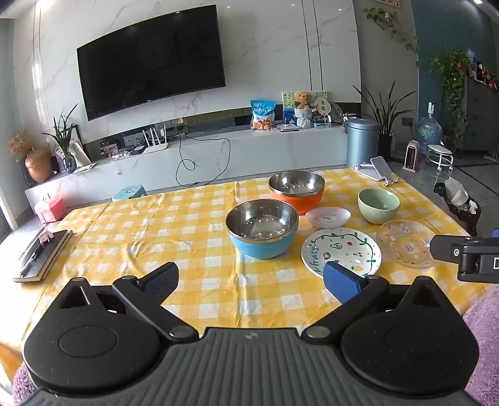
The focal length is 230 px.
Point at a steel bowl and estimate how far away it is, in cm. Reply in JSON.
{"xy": [262, 227], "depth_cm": 42.0}
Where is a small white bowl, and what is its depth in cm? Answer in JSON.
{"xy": [323, 217], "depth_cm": 48.3}
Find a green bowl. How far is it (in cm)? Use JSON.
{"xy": [378, 210], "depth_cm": 40.8}
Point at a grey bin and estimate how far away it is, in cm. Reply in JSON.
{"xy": [362, 131], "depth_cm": 144.2}
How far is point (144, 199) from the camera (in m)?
0.681
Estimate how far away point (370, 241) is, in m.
0.389
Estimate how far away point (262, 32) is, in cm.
142.1
